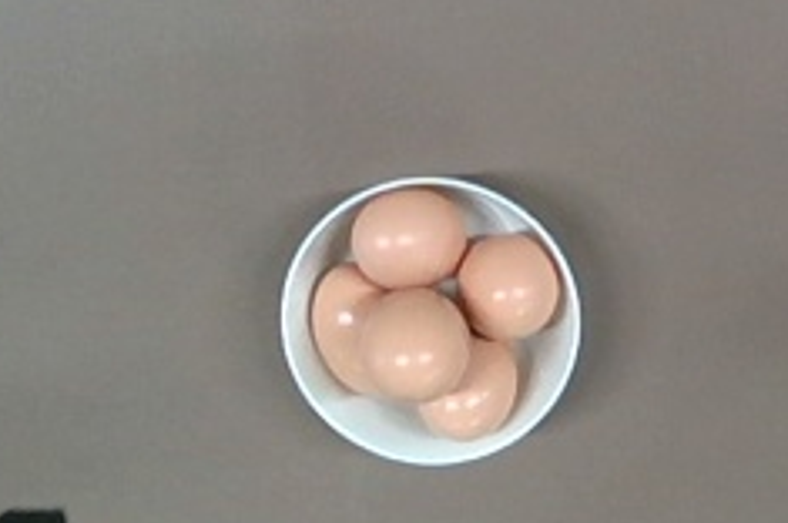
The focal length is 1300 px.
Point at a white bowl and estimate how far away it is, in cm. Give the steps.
Location: (387, 430)
Endpoints: (283, 321), (578, 321)
Size in pixels = 578 - 283 = 295 px
True size ≈ 12.0 cm
Depth = focal length * true size / size in pixels = 1300 * 12.0 / 295 = 52.9 cm
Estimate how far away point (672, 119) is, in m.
0.549
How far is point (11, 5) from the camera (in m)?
0.543
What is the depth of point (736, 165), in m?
0.552
